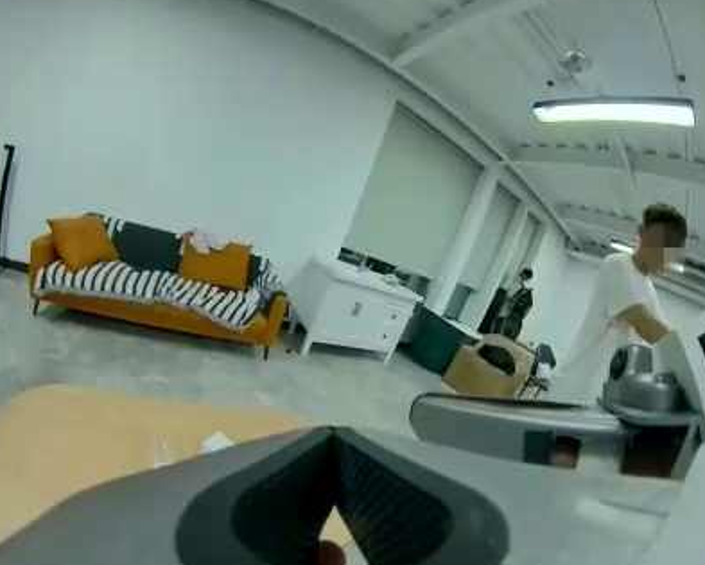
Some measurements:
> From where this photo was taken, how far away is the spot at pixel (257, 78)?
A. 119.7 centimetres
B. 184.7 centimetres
B
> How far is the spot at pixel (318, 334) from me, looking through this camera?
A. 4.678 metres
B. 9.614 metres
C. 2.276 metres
C
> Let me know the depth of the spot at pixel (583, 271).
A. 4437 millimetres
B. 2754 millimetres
A
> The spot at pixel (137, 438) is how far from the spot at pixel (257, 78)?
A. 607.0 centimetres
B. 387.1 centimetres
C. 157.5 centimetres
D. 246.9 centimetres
D
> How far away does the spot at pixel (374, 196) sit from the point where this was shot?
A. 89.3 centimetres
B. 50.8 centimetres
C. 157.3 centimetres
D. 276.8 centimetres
D
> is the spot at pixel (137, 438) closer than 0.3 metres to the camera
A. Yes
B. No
B
